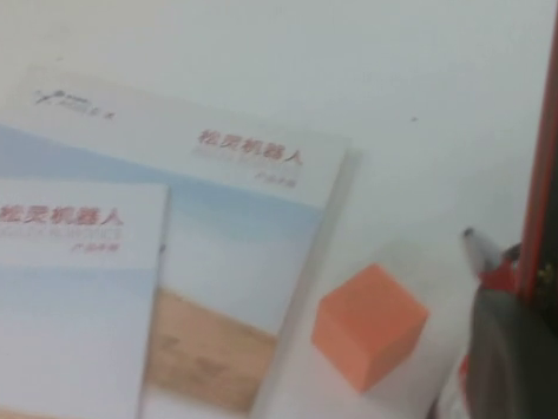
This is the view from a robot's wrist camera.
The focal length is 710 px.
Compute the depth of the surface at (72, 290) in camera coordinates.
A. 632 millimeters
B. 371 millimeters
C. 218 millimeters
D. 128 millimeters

B

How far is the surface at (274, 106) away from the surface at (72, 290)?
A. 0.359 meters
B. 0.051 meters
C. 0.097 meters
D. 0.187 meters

D

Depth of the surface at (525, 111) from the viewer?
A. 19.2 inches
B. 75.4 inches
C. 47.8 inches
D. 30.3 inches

A

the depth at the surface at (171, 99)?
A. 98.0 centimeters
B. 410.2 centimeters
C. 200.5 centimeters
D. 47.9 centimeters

D

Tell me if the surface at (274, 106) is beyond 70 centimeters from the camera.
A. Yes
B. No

B

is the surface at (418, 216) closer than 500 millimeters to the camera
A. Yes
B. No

A

